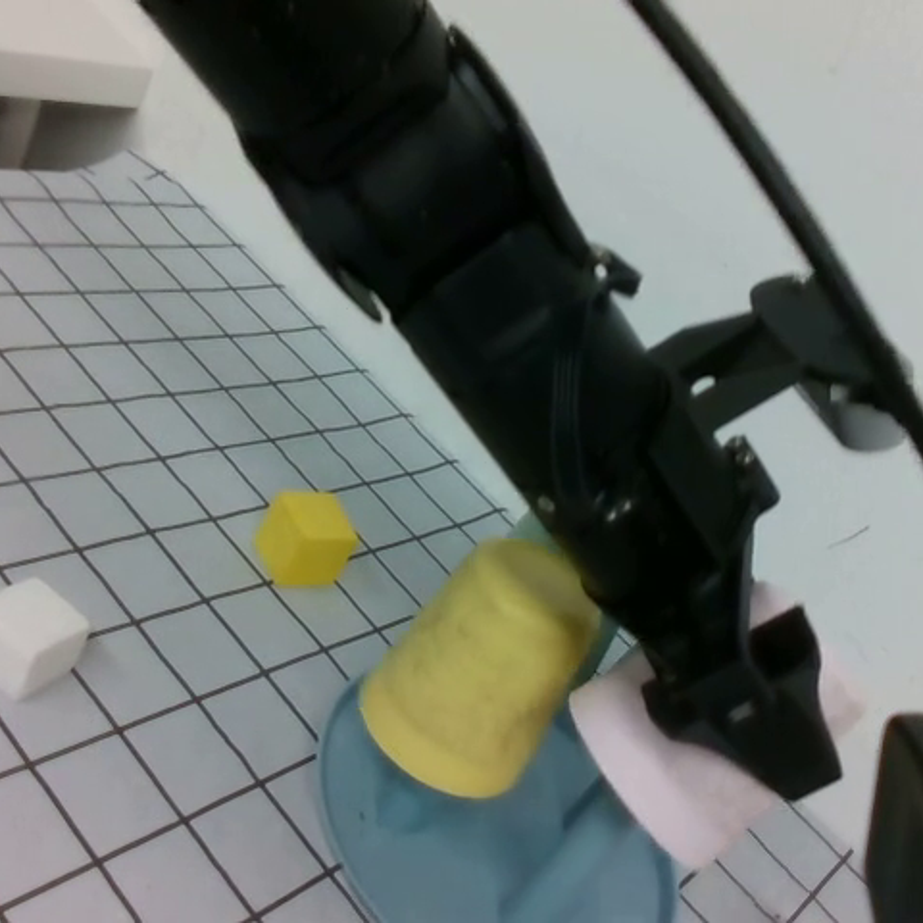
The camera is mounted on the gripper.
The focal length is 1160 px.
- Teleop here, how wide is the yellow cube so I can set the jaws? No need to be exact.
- Measured across, the yellow cube comes to 5 centimetres.
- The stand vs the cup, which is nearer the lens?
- In the depth comparison of the stand and the cup, the closer one is the cup.
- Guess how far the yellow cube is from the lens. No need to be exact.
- In camera coordinates, the yellow cube has a depth of 52 centimetres.
